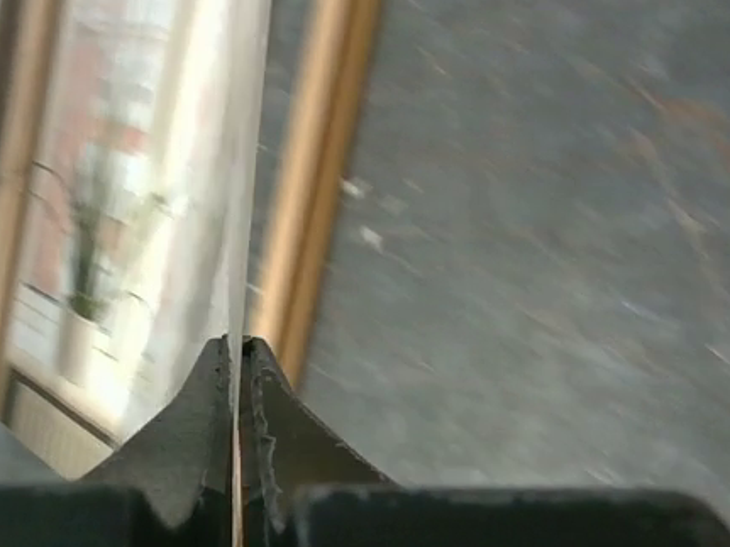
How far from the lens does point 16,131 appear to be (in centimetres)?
49.9

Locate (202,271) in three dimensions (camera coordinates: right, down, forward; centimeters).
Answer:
(-9.1, -0.1, 39.9)

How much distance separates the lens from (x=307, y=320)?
354 mm

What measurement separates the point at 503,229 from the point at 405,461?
10.8 centimetres

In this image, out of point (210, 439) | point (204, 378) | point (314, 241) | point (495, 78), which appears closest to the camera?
point (210, 439)

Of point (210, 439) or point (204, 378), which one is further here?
point (204, 378)

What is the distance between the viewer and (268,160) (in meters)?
0.370

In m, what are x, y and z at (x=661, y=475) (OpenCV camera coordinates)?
(0.100, 0.070, 0.272)

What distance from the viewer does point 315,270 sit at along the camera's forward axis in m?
0.350

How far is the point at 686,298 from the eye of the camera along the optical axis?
0.269 m

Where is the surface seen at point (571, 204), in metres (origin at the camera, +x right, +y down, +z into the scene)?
(0.076, -0.026, 0.290)

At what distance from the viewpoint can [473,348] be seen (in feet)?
1.017

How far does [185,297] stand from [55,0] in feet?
0.792

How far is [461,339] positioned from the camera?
0.313 m

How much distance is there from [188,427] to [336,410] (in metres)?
0.258

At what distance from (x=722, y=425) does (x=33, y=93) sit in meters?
0.452

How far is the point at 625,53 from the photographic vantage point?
0.922ft

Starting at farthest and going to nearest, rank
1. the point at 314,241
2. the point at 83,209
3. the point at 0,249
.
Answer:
the point at 0,249
the point at 83,209
the point at 314,241

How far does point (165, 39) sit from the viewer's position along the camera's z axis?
414 millimetres

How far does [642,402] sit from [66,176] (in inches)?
14.38

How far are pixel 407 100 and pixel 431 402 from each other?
13.1 cm

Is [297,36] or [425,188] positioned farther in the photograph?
[297,36]

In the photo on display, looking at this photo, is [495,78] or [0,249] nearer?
[495,78]
